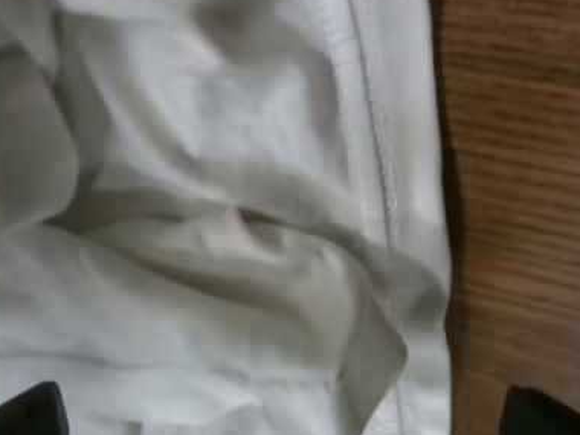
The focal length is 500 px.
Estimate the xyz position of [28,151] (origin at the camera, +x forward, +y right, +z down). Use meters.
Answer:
(0.115, -0.060, -0.015)

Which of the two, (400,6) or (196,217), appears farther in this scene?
(196,217)

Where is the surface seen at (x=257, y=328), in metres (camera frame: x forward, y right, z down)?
(0.104, -0.007, 0.024)

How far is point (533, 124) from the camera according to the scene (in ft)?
0.302

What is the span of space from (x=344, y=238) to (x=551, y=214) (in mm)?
43

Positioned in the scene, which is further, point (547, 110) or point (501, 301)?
point (501, 301)

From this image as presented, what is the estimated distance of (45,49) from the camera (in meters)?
0.111

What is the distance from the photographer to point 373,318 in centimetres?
10.5

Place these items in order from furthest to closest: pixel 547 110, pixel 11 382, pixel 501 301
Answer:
1. pixel 11 382
2. pixel 501 301
3. pixel 547 110

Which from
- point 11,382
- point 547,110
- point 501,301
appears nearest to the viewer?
point 547,110

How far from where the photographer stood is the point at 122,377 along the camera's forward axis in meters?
0.129

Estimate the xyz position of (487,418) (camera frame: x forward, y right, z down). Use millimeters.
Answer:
(126, 51, 52)

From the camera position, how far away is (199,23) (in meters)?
0.098

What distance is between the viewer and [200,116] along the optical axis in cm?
11.0

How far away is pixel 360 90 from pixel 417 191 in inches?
0.94

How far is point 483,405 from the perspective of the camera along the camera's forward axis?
0.125 m

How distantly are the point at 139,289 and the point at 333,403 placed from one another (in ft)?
0.170

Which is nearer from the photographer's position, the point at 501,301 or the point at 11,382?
the point at 501,301

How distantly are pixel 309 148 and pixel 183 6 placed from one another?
1.46 inches

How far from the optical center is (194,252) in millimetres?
115

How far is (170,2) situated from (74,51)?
3.3 cm

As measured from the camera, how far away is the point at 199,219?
0.121m
